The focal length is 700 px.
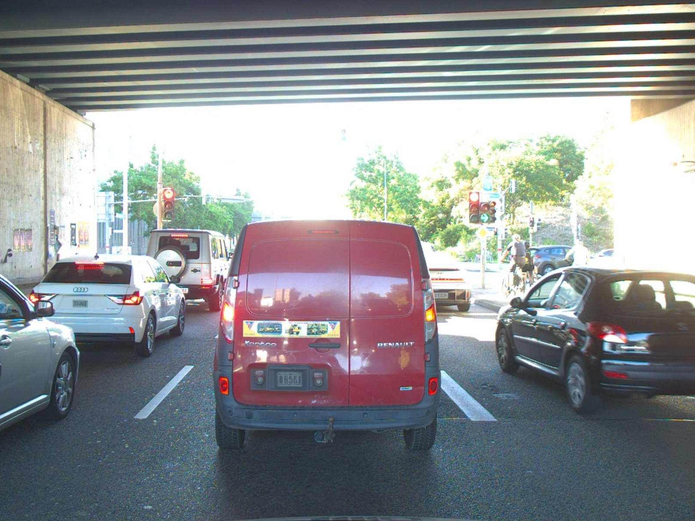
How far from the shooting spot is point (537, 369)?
873 centimetres

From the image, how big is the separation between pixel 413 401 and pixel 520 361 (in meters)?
4.06

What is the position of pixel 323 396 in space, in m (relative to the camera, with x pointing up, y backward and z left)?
(-0.93, -5.03, 0.17)

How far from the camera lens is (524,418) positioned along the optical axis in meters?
6.82

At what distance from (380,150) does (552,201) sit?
18748 millimetres

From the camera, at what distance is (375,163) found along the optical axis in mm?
74053

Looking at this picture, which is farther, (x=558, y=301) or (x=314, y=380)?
(x=558, y=301)

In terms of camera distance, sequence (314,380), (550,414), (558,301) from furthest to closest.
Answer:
(558,301) → (550,414) → (314,380)

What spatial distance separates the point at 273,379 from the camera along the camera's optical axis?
16.6 feet

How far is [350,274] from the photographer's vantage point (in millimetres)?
5075

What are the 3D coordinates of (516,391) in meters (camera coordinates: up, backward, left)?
(-1.41, -7.98, -1.91)

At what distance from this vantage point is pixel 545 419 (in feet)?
22.2

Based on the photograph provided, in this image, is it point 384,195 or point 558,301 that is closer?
point 558,301

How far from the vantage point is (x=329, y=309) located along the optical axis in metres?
5.06

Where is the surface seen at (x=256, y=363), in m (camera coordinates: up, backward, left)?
(-0.71, -5.09, 0.66)

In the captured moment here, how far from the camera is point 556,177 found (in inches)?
2819

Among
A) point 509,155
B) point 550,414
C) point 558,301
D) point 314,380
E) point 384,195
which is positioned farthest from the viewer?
point 384,195

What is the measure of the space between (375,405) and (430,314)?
2.44 ft

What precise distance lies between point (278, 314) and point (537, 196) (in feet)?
224

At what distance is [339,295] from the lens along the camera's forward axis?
16.6 feet

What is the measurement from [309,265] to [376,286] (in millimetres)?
515

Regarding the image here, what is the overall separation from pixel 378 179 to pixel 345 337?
66623 millimetres

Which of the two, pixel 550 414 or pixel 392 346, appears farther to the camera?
pixel 550 414
